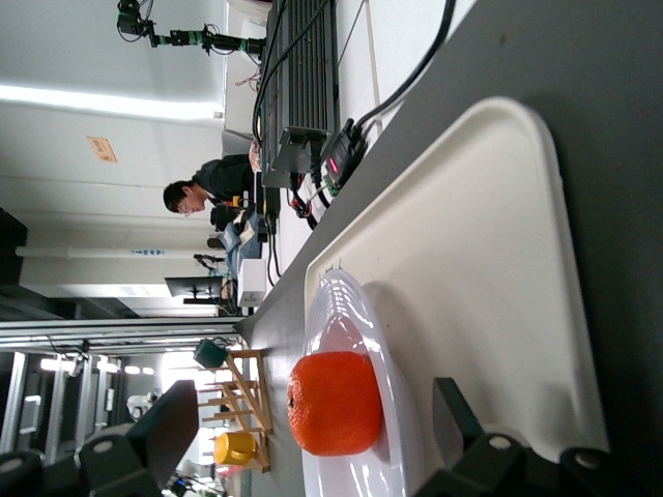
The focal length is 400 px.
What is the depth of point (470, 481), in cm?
8.6
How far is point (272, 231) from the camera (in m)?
0.911
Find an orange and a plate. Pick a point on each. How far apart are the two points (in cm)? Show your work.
Orange: at (335, 406), depth: about 25.0 cm
Plate: at (342, 323), depth: about 31.0 cm
Gap in the image plane: about 4.2 cm
Depth gap = 31.0 - 25.0 = 6.0 cm
Straight-line distance = sqrt(gap in the image plane^2 + depth gap^2) = sqrt(4.2^2 + 6.0^2) = 7.3 cm
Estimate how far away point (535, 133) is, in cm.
13.7
